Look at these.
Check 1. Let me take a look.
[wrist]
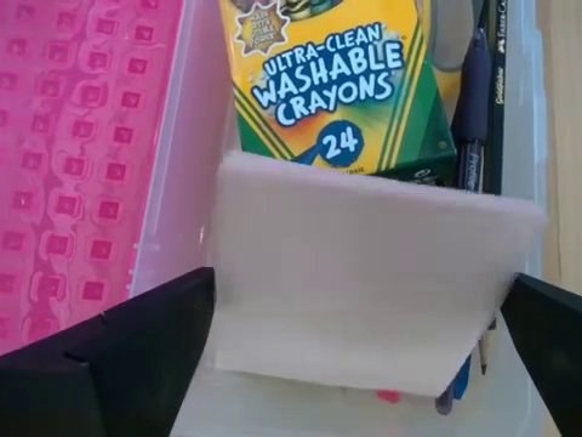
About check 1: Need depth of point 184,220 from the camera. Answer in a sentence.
The estimated depth of point 184,220 from the camera is 15.5 cm.
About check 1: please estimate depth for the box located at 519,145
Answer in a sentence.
The distance between the camera and the box located at 519,145 comes out to 13.9 cm.
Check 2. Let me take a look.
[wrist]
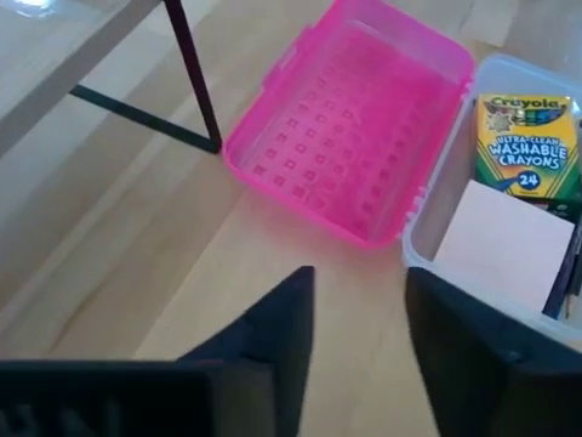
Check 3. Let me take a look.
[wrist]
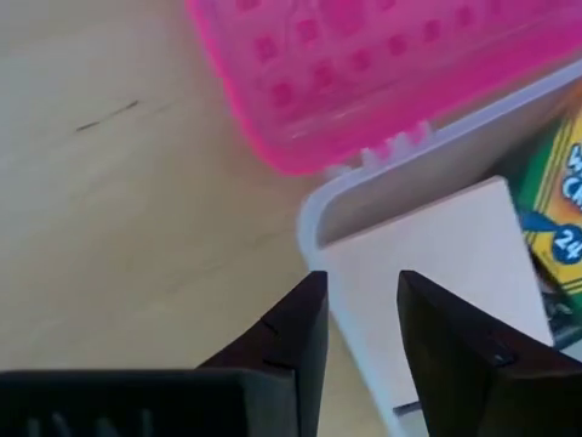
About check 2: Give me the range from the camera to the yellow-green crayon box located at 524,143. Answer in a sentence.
The camera depth at the yellow-green crayon box located at 524,143 is 28.2 cm.
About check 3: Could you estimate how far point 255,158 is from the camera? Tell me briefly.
In camera coordinates, point 255,158 has a depth of 15.1 cm.
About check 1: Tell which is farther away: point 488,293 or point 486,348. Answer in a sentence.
From the camera's viewpoint, the farther of point 488,293 and point 486,348 is point 486,348.
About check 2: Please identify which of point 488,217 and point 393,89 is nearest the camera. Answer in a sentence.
Between point 488,217 and point 393,89, the lens is nearest to point 488,217.
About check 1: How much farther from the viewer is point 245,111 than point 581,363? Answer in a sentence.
The depth gap between point 581,363 and the farther point 245,111 is 7.4 cm.
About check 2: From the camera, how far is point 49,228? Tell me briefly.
Along the camera's viewing axis, point 49,228 is 29.6 cm out.
